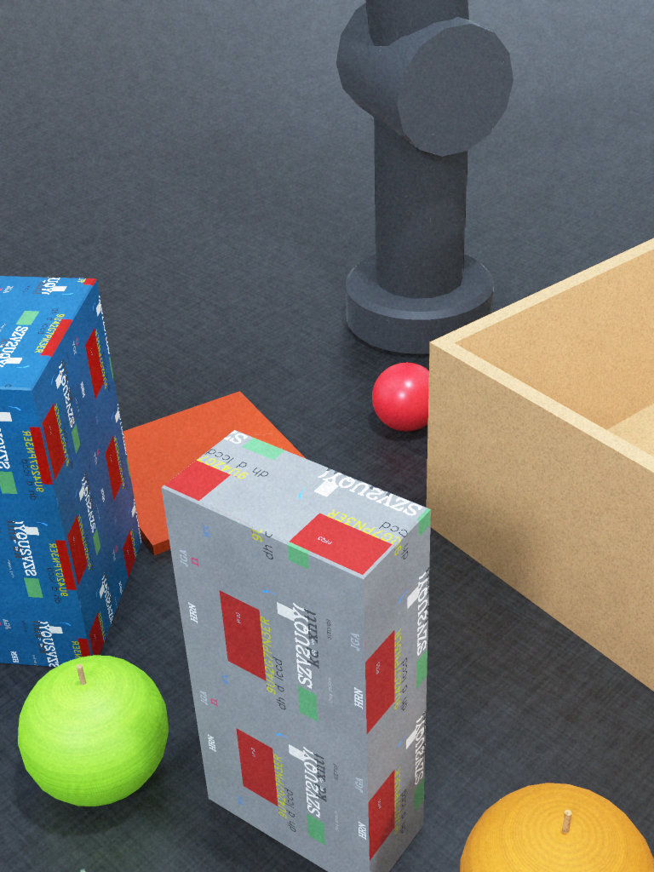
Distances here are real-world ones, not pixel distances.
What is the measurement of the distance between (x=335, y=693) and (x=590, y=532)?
186 millimetres

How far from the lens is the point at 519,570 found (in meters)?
0.596

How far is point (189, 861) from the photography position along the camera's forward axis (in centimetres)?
48.2

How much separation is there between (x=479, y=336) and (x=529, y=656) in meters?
0.163

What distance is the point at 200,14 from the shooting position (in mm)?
1475

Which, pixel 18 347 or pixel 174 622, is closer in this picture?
pixel 18 347

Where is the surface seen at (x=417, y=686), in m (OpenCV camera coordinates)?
(0.034, 0.094, 0.432)

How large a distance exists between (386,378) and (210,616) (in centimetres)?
30.6

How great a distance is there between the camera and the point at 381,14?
2.248 ft

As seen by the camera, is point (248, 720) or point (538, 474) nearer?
point (248, 720)

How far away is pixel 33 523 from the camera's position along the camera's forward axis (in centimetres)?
51.6

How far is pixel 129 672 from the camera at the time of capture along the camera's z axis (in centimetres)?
49.6

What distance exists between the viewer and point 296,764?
445mm

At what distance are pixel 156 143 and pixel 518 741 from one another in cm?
77.9

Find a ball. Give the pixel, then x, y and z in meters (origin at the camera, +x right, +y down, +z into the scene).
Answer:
[402,397], at (0.046, -0.023, 0.696)

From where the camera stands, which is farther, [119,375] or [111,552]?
[119,375]

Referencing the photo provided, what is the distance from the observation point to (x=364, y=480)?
685mm

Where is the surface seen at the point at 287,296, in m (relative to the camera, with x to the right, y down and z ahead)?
(-0.030, -0.105, 0.870)
